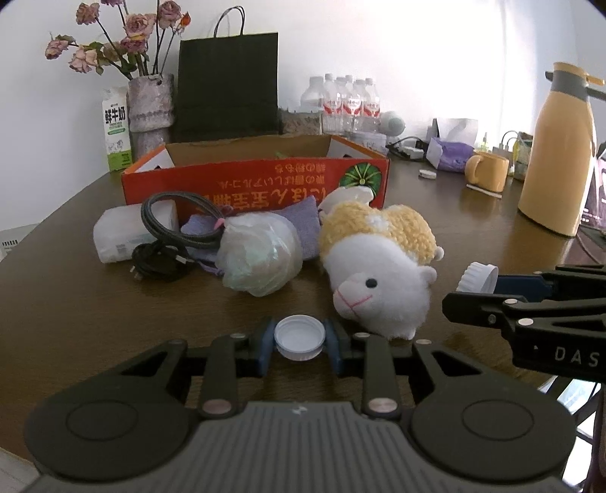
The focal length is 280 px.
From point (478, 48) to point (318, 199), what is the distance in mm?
1020

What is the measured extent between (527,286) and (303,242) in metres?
0.19

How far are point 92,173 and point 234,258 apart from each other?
0.85 metres

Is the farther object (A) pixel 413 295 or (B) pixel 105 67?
(B) pixel 105 67

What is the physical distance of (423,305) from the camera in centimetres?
15.5

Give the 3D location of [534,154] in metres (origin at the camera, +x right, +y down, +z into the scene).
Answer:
(0.430, -0.184, 0.364)

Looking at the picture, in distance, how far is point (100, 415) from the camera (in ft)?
0.15

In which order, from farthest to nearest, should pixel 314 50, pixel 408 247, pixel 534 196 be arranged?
pixel 314 50 → pixel 534 196 → pixel 408 247

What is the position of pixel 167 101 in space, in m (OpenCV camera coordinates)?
(-0.338, -0.386, 0.586)

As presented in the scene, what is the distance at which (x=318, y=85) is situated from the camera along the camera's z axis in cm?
71.5

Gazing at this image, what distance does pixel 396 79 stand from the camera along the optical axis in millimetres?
736

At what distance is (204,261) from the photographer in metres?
0.24

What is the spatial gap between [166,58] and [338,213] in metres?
0.75

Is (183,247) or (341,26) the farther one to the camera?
(341,26)

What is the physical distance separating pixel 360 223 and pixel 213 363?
148 millimetres

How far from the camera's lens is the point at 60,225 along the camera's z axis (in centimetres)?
33.2

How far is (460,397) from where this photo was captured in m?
0.06

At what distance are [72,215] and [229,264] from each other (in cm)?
39.3

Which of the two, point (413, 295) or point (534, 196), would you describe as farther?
point (534, 196)

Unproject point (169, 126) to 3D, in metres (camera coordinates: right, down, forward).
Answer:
(-0.339, -0.329, 0.620)

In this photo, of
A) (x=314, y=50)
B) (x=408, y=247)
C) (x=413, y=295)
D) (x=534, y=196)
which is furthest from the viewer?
(x=314, y=50)

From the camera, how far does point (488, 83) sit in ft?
2.51

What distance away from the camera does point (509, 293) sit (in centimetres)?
15.4
